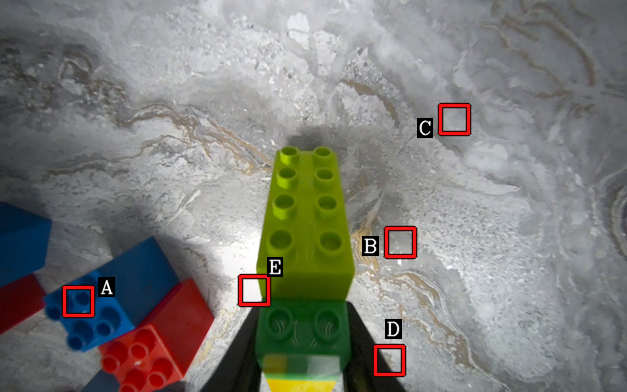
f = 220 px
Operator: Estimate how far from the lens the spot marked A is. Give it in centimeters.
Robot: about 9.9 centimetres
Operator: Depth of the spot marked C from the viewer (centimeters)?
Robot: about 12.2 centimetres
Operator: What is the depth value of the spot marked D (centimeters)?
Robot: about 15.0 centimetres
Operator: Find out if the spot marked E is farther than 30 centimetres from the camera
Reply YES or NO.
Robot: NO
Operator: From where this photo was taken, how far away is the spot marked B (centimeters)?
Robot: about 13.5 centimetres
